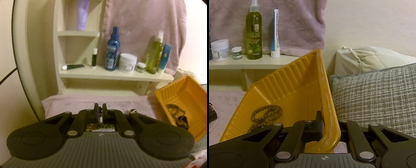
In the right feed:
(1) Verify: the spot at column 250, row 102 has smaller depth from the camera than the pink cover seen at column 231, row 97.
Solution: yes
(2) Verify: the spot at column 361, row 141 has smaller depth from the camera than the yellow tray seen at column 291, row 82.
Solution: yes
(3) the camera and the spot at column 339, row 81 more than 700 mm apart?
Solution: no
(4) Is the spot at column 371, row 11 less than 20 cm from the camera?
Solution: no
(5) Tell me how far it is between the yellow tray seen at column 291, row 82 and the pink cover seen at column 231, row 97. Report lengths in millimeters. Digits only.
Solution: 205
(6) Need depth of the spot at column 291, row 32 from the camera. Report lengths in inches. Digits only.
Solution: 16
